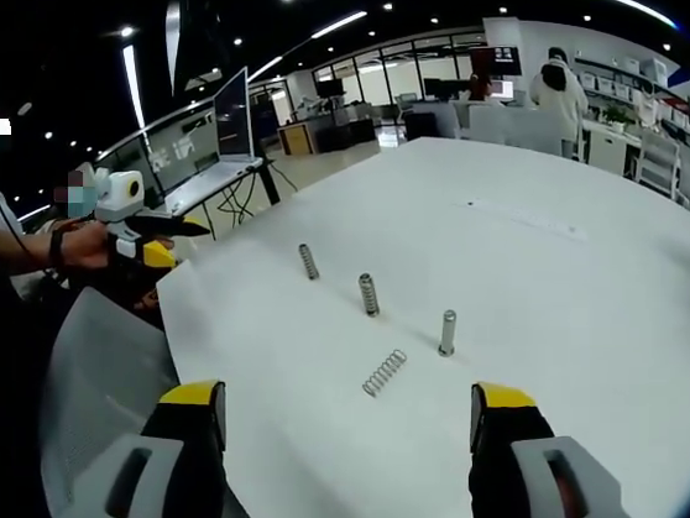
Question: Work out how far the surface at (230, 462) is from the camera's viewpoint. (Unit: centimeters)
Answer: 18.3 centimeters

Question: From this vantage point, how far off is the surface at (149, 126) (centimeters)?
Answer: 405.9 centimeters

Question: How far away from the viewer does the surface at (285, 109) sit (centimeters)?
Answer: 533.9 centimeters

